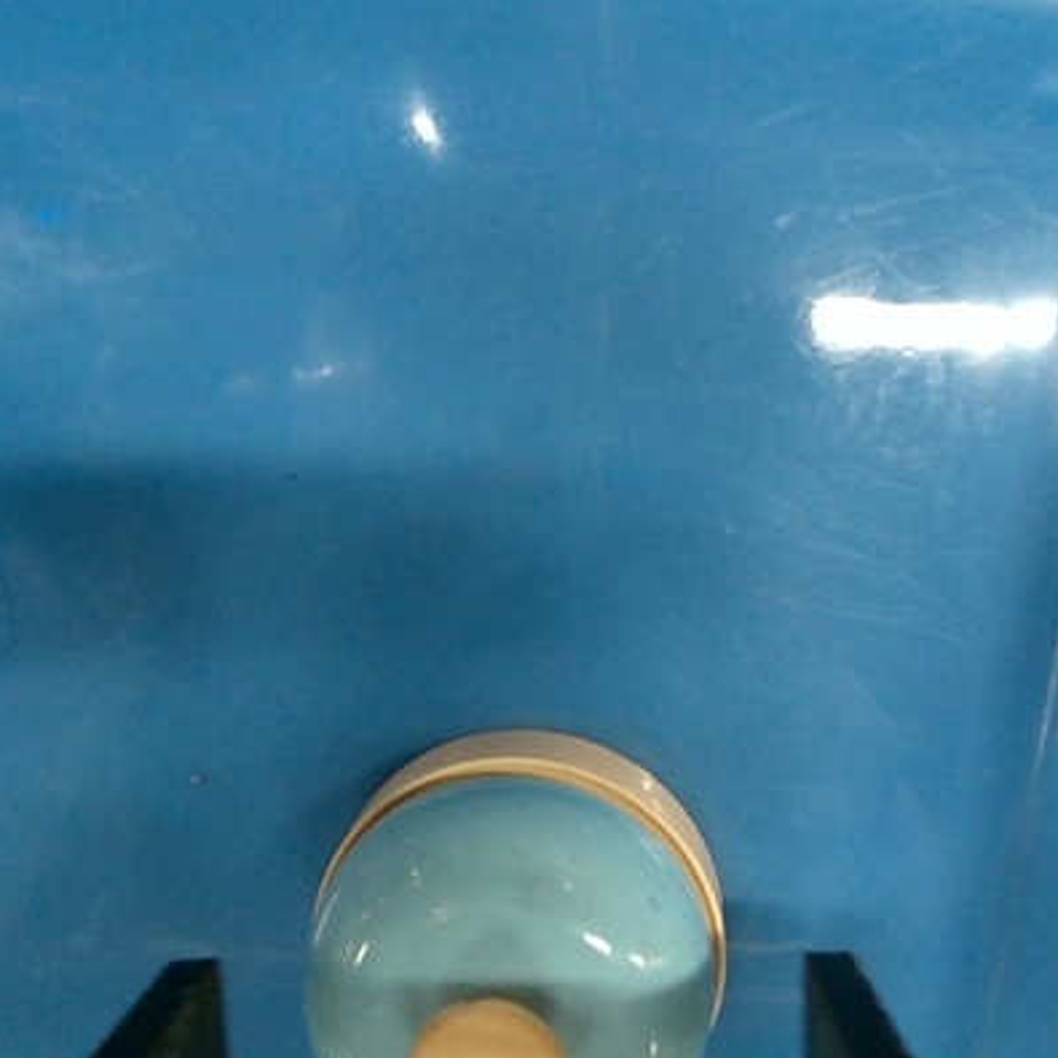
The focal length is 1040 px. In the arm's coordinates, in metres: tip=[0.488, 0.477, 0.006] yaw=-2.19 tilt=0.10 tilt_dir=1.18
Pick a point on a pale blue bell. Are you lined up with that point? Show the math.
Pale blue bell: at (515, 960)
Going straight down, the gripper lands at: (513, 978)
Gap right in the image ~ 0.005 m
Gap up in the image ~ 0.018 m
Image right, in the arm's axes = (cos(yaw), sin(yaw)) = (cos(-2.19), sin(-2.19)) = (-0.580, -0.814)
Image up, in the arm's axes = (-sin(yaw), cos(yaw)) = (0.814, -0.580)
Move = gap right * image right + gap up * image up = 0.005 * (-0.580, -0.814) + 0.018 * (0.814, -0.580) = (0.012, -0.015) m
New position = tip + move = (0.488, 0.477) + (0.012, -0.015) = (0.500, 0.462) m
Length of the move = sqrt(0.012**2 + (-0.015)**2) = 0.019 m
Lined up (within 0.02 m)? 0.019 < 0.02, so yes
